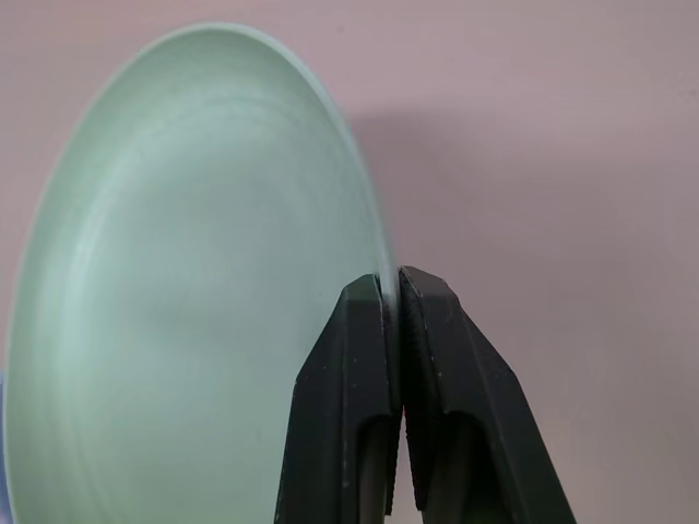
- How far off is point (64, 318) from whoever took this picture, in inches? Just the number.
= 7.7
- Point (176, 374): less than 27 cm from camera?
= yes
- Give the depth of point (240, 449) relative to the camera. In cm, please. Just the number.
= 12.6
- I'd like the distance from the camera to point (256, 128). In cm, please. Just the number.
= 13.9
